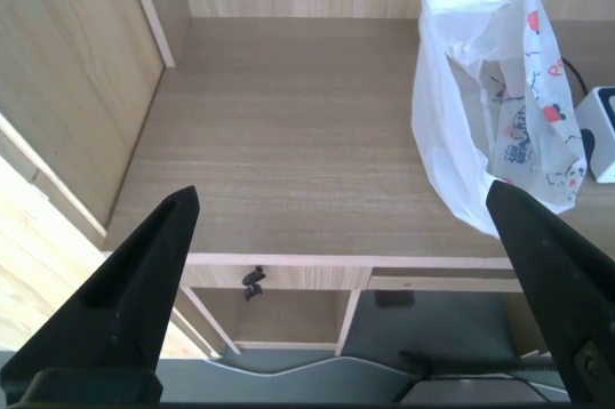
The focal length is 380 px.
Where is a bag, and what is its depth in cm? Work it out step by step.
Position in the image: (489, 127)
Edge pixels: (413, 130), (570, 92)
Apparent size = sqrt((570 - 413)^2 + (130 - 92)^2) = 162 px
Physical size: about 20.3 cm
Depth = focal length * physical size / apparent size = 380 * 20.3 / 162 = 47.6 cm
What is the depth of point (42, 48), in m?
0.333
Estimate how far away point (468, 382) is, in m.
0.994
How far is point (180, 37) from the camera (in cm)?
60.4
